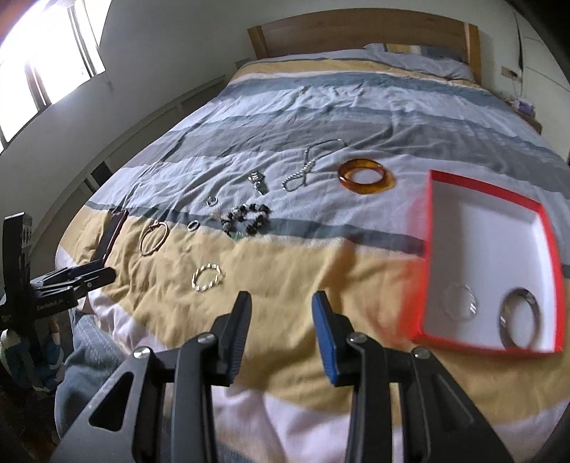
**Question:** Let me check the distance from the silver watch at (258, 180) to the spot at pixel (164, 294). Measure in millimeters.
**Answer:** About 229 mm

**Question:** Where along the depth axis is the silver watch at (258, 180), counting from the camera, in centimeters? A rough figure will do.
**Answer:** About 35 cm

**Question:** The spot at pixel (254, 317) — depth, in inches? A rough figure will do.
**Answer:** About 8 in

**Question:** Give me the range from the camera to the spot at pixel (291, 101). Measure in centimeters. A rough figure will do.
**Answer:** About 62 cm

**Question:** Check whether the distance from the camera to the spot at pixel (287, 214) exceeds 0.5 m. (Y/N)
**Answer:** N

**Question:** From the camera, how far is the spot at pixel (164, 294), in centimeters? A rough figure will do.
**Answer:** About 24 cm

